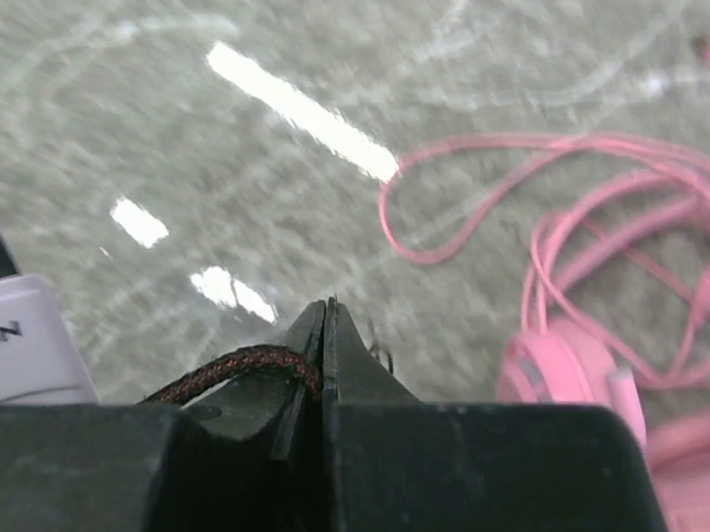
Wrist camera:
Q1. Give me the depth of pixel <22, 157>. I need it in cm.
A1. 40.8 centimetres

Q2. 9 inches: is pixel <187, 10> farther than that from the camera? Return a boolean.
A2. True

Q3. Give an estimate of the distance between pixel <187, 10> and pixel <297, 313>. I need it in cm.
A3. 24.4 centimetres

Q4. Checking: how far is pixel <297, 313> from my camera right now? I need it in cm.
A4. 37.9 centimetres

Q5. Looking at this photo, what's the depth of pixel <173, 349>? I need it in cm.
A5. 39.2 centimetres

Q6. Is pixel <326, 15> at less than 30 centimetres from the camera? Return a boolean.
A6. False

